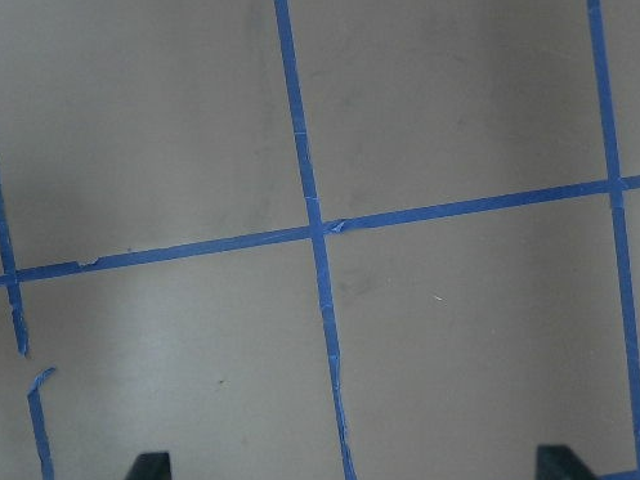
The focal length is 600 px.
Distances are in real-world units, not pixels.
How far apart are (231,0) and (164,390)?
1.010 ft

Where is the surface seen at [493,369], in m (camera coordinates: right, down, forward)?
(0.139, 0.104, 0.480)

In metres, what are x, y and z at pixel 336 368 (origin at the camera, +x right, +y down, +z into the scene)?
(0.013, 0.103, 0.476)

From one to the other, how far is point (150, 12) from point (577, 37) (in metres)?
0.326

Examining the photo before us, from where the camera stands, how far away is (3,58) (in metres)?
0.451

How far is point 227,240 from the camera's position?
467mm

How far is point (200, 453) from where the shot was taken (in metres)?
0.478

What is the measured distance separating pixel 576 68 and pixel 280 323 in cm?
30.2

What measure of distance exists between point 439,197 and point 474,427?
0.188m

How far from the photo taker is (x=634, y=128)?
1.539 ft

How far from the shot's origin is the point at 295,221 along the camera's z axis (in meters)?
0.467

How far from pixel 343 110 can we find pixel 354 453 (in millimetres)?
274

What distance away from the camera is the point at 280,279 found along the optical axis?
47.0cm

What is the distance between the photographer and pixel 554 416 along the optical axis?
0.484m

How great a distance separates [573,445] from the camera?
48.6 centimetres

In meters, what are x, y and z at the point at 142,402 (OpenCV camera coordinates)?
(-0.142, 0.130, 0.474)

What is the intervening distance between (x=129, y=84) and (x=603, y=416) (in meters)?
0.457

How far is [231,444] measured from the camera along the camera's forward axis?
1.569 feet
